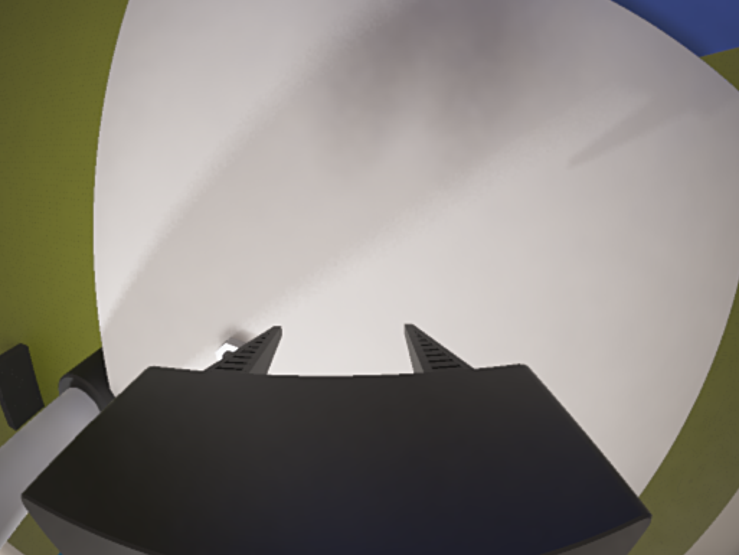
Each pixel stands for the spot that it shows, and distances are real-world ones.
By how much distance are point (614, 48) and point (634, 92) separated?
0.048 metres

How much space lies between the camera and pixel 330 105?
239 mm

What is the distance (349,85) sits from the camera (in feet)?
0.772

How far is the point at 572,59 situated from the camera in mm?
230

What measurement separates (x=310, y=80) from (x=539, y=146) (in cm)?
19.1

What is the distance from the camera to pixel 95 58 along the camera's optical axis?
724mm

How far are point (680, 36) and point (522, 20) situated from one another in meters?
0.419

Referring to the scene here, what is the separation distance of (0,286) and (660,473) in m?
3.511

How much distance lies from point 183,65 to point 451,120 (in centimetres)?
22.5

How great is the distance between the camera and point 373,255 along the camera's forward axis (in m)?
0.271

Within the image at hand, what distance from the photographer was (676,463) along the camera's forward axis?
1324 mm

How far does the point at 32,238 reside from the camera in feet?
2.850

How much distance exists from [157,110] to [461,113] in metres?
0.250

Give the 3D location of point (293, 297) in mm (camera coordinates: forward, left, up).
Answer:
(278, 62, -17)

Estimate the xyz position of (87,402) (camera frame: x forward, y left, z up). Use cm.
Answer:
(27.4, 30.2, -14.1)

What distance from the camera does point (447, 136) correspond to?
248 millimetres

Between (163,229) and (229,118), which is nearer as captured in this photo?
(229,118)

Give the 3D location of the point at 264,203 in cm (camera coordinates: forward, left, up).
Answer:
(25.7, 8.1, 5.6)

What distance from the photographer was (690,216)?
0.271m
